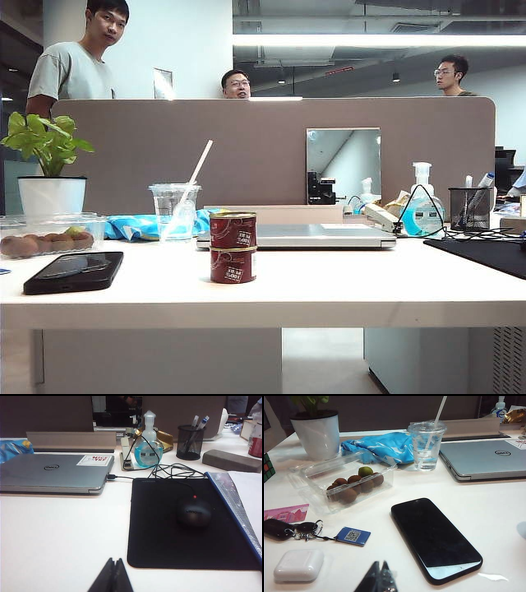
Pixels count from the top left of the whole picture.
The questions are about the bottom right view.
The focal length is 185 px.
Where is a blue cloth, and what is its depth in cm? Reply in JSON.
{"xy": [382, 447], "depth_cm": 54.0}
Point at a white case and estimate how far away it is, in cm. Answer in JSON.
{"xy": [298, 564], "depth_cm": 23.7}
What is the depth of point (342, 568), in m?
0.254
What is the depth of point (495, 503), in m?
0.365
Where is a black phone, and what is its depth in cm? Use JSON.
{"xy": [433, 537], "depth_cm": 28.3}
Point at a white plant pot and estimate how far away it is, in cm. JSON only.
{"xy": [318, 434], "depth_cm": 51.6}
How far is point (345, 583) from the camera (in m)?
0.235
